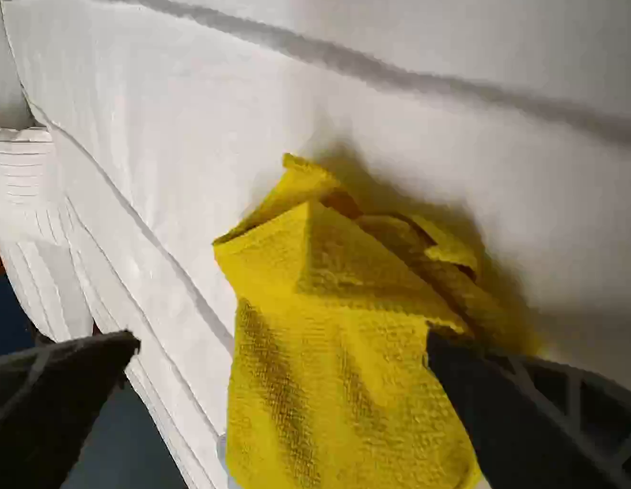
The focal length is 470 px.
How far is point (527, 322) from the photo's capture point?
11.4cm

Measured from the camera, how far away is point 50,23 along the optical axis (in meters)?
0.508

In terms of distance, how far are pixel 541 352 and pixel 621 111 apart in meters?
0.060

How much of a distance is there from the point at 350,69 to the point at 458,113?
3.9 centimetres

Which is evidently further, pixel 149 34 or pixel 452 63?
pixel 149 34

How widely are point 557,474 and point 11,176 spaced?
115.4 centimetres

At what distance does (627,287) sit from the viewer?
9.1 centimetres

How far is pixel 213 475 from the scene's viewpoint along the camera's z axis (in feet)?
2.084

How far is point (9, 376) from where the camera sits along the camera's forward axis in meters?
0.074

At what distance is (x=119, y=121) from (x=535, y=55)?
38.1 centimetres

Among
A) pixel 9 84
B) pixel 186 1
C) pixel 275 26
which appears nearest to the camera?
pixel 275 26

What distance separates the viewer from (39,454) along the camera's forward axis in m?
0.072

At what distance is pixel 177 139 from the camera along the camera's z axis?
0.280m

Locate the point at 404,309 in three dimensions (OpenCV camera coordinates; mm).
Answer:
(23, 17, 122)

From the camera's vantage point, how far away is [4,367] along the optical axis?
7.5 centimetres

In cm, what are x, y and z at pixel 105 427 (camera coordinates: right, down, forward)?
(-110.4, 99.0, 235.2)

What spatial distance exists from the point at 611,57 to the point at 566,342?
0.063 meters

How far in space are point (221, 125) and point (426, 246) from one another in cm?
13.6

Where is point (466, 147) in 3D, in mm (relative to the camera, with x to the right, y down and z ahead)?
(37, -23, 112)

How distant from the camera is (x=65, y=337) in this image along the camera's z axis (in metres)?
1.430

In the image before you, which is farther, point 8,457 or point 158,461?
point 158,461

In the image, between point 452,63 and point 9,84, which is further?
point 9,84

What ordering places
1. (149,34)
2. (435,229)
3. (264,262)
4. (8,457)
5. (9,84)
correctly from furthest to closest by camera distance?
1. (9,84)
2. (149,34)
3. (264,262)
4. (435,229)
5. (8,457)
